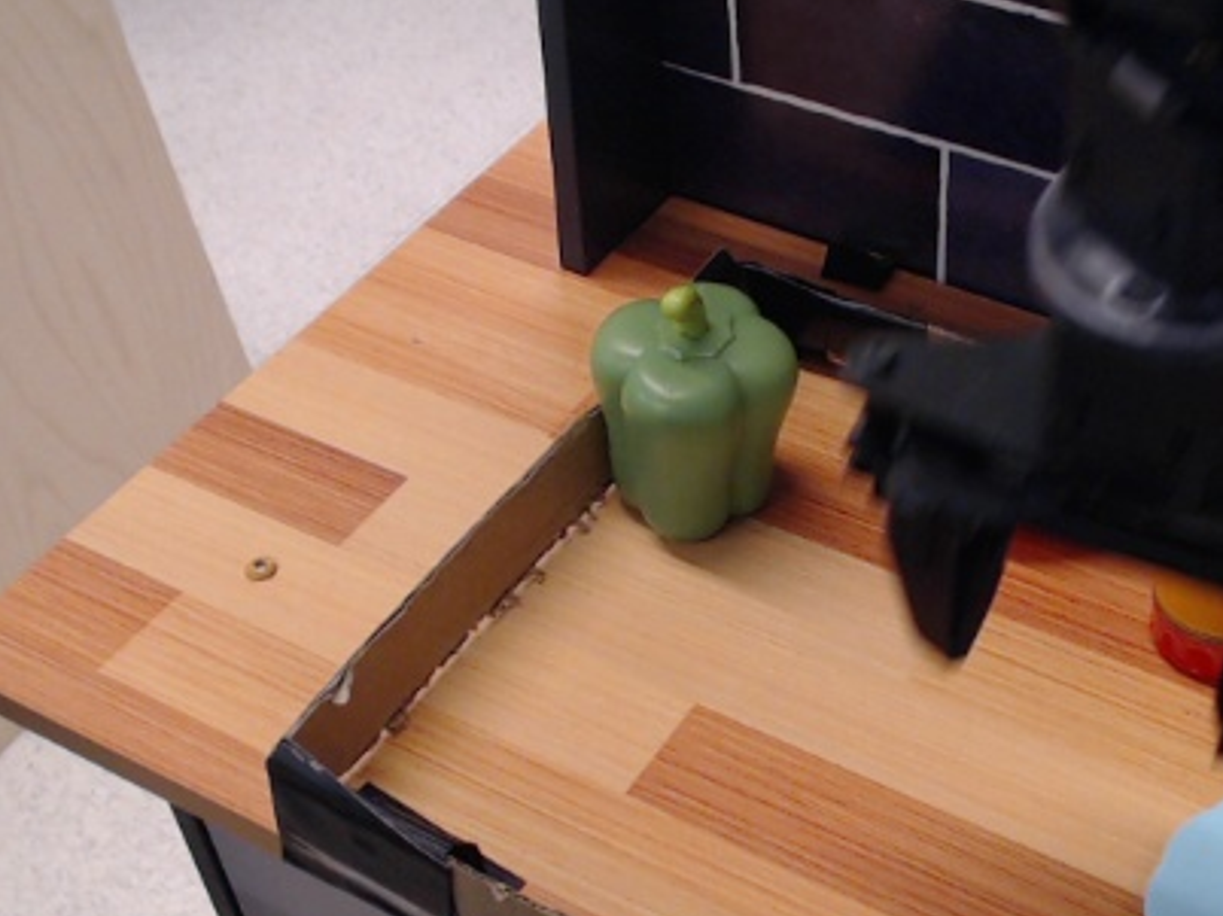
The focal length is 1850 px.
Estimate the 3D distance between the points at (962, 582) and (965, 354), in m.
0.04
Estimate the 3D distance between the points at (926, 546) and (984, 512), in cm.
1.2
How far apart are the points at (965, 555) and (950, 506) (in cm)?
1.7
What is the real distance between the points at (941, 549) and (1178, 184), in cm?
10.1
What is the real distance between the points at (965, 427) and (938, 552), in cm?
2.9
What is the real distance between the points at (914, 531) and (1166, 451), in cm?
5.5
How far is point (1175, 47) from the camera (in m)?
0.23
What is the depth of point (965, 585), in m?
0.34
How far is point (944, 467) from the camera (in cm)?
31.6
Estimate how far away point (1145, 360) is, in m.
0.26
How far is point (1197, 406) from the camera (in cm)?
27.1
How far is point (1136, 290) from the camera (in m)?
0.26
